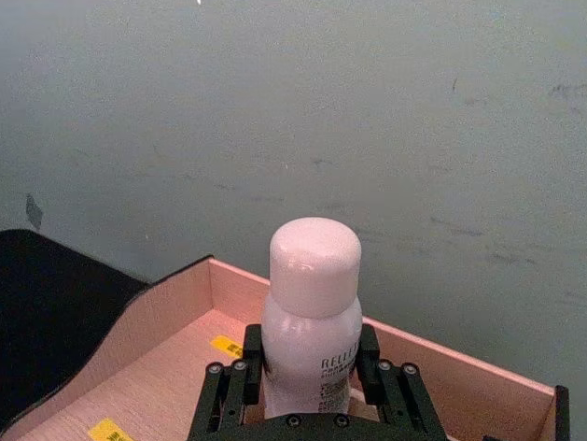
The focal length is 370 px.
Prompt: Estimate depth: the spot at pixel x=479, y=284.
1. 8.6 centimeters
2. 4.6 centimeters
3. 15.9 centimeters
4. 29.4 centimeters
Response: 4

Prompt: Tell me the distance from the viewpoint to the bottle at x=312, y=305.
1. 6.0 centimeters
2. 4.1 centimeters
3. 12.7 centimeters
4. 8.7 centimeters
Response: 3

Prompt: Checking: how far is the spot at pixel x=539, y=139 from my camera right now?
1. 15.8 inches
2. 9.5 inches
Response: 2

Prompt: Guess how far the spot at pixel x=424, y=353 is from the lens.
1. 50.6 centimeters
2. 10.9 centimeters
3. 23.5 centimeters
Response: 3

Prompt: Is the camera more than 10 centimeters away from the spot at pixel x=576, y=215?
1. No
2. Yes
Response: 2

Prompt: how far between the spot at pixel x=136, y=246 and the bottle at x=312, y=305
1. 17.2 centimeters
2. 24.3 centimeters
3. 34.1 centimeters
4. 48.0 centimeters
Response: 4

